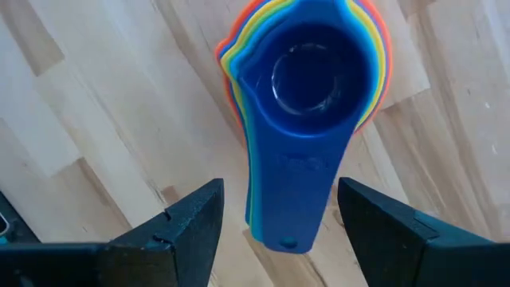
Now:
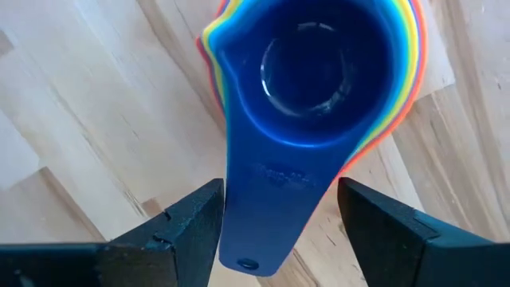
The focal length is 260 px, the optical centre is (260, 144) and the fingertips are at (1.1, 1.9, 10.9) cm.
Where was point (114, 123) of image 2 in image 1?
[142, 121]
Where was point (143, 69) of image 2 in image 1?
[168, 76]
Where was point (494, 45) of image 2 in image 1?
[461, 56]
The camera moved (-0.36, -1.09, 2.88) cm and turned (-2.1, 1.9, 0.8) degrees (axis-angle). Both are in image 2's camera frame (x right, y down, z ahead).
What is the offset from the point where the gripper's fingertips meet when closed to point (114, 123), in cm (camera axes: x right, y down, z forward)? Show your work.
Match in image 1: (142, 121)
Lens distortion: small
Without the rotation = (142, 121) rotated by (2.1, -1.9, -0.8) degrees = (131, 113)
Shift in x = 131 - 114 = 17 px
Pixels from centre = 131 - 260 = -129 px
Depth = (focal length * move right - pixels from centre * move ahead) / shift = (260 * (-0.36) - (-129) * 2.88) / 17 = (-93.6 - (-371.52)) / 17 = 277.92 / 17 = 16.3 cm
Right of the camera = (x - centre x) * depth / focal length = (114 - 260) * 16.3 / 260 = -9.2 cm
Down from the camera = (y - centre y) * depth / focal length = (123 - 144) * 16.3 / 260 = -1.3 cm
Offset = (right, down, depth) - fingertips = (-9.2, -1.3, 16.3) - (1.1, 1.9, 10.9) = (-10.3, -3.2, 5.4) cm
Between the fingers? no
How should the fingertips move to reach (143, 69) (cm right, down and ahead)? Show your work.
Match in image 1: (168, 76)
Lens distortion: small
Without the rotation = (168, 76) rotated by (2.1, -1.9, -0.8) degrees = (156, 66)
Shift in x = 156 - 143 = 13 px
Pixels from centre = 156 - 260 = -104 px
Depth = (focal length * move right - pixels from centre * move ahead) / shift = (260 * (-0.36) - (-104) * 2.88) / 13 = (-93.6 - (-299.52)) / 13 = 205.92 / 13 = 15.8 cm
Right of the camera = (x - centre x) * depth / focal length = (143 - 260) * 15.8 / 260 = -7.1 cm
Down from the camera = (y - centre y) * depth / focal length = (69 - 144) * 15.8 / 260 = -4.6 cm
Offset = (right, down, depth) - fingertips = (-7.1, -4.6, 15.8) - (1.1, 1.9, 10.9) = (-8.2, -6.5, 4.9) cm
Between the fingers? no
